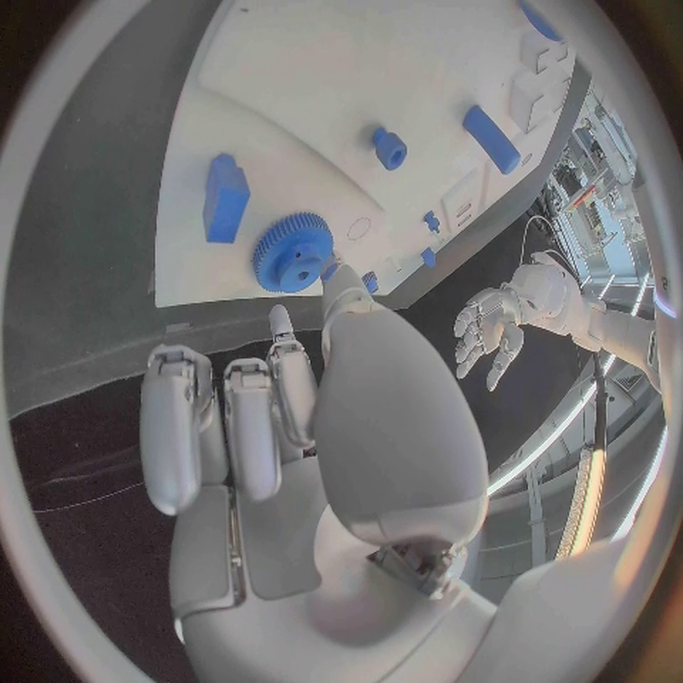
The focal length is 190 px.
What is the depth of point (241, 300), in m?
0.169
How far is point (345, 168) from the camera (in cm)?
9.0
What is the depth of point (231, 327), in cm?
19.5
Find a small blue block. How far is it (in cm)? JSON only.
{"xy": [228, 192], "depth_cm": 5.4}
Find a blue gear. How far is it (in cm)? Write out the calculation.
Location: (292, 252)
Edge pixels: (271, 290), (312, 214)
Size in the image = √((312 - 271)² + (290 - 214)²) = 86 px
Real size ≈ 5.4 cm
Distance = focal length × real size / size in the image = 190 × 5.4 / 86 = 11.9 cm
